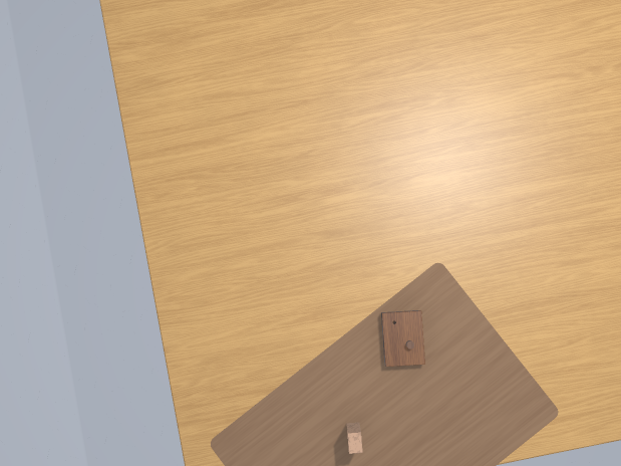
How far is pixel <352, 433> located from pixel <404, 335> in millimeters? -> 150
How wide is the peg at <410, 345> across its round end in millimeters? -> 11
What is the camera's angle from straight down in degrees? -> 4
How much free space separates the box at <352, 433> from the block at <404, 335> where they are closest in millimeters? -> 87
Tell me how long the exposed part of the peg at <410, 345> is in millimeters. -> 11
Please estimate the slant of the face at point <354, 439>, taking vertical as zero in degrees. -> 89
